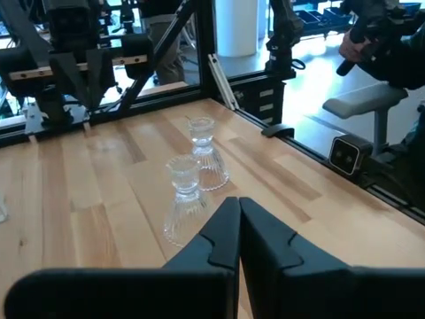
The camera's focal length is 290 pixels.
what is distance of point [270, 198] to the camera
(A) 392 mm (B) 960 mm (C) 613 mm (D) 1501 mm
A
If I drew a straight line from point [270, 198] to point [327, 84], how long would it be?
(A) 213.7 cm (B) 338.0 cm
B
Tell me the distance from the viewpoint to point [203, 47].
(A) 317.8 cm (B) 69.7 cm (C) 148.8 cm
B
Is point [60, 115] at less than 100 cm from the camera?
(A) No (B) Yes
B
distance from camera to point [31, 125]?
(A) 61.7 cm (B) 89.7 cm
A
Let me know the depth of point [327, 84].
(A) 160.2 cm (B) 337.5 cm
B
